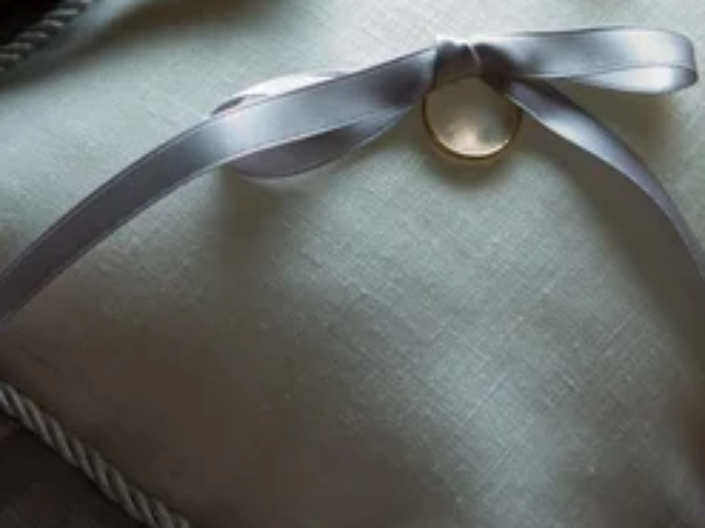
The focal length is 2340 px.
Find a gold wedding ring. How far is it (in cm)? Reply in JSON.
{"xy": [469, 121], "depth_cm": 49.6}
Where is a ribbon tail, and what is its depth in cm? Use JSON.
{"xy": [155, 184], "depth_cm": 47.3}
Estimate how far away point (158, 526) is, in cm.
48.6
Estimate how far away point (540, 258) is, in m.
0.488
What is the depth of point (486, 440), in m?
0.479
